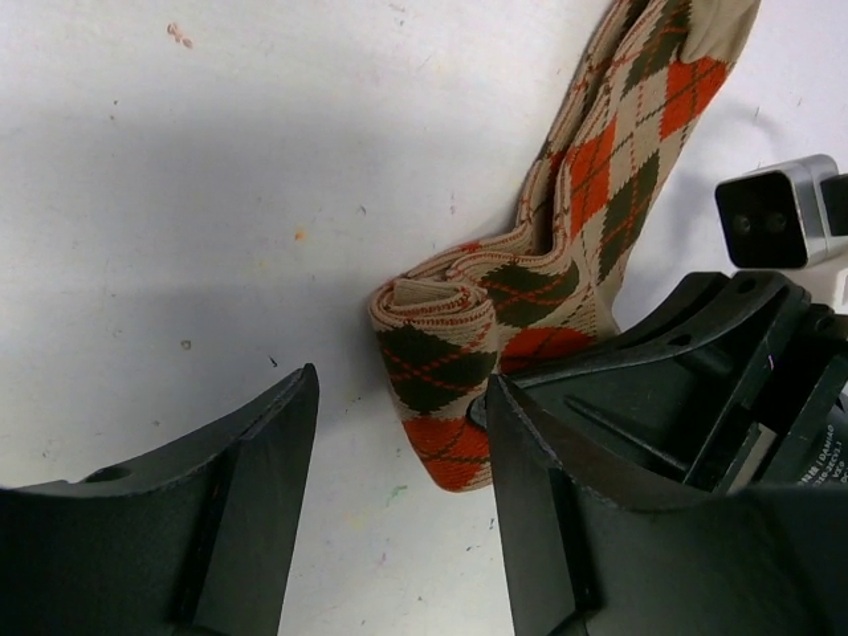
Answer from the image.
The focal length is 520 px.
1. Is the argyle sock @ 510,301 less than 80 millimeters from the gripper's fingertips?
yes
